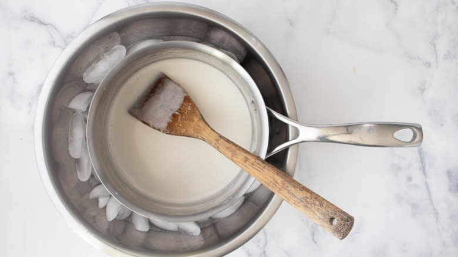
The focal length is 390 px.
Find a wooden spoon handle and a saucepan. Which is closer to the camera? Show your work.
Wooden spoon handle: at (285, 187), depth ≈ 37.7 cm
Saucepan: at (258, 132), depth ≈ 47.0 cm
Compare the depths: 37.7 < 47.0
Closer to the camera: wooden spoon handle
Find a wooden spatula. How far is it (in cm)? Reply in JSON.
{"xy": [192, 124], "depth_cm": 44.9}
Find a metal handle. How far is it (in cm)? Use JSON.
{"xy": [350, 133], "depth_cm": 40.9}
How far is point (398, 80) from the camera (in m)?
0.535
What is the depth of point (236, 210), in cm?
48.1
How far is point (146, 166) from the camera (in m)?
0.481
